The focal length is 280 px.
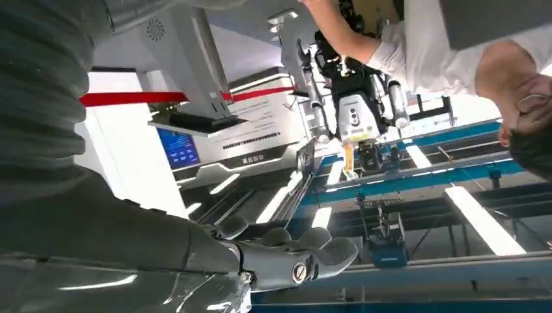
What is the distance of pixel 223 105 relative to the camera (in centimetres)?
148.1
